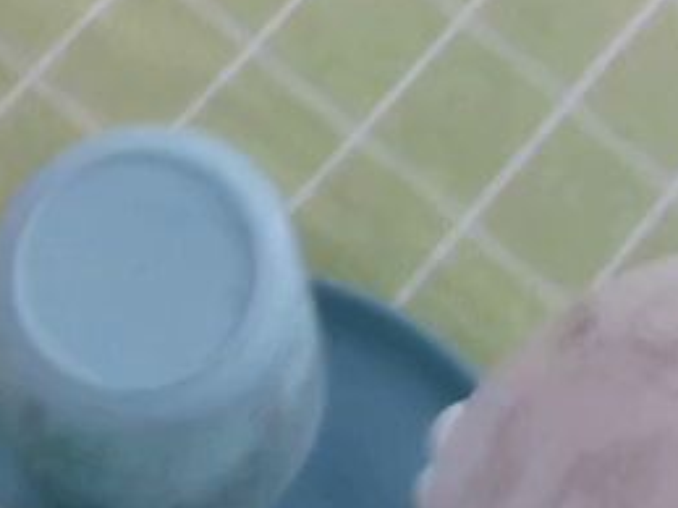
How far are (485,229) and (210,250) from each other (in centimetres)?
17.7

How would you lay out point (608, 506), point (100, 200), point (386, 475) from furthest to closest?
point (386, 475) > point (100, 200) > point (608, 506)

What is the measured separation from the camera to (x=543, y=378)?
0.140m

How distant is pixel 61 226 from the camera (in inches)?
11.09

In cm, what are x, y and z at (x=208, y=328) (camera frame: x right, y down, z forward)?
(-2.3, 1.3, 27.9)

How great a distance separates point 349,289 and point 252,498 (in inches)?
4.18

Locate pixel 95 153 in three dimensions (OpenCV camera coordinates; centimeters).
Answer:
(-4.4, -1.8, 28.7)

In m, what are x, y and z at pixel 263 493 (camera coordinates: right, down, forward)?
(-0.016, 0.052, 0.337)

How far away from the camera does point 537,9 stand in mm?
471

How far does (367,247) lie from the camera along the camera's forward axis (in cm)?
44.2

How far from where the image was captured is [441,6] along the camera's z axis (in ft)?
1.536

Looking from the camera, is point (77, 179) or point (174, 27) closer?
point (77, 179)

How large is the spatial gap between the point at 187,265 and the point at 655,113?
0.222 meters

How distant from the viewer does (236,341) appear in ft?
0.921

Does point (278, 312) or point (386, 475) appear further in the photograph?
point (386, 475)

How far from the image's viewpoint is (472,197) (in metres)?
0.451

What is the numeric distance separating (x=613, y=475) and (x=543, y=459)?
13mm

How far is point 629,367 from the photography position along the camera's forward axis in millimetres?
127

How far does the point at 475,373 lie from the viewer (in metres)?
0.424

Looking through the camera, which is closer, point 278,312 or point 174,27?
point 278,312

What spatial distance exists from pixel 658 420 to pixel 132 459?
18.9 cm

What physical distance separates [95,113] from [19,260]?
0.571 ft

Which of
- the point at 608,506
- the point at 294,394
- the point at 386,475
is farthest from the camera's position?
the point at 386,475
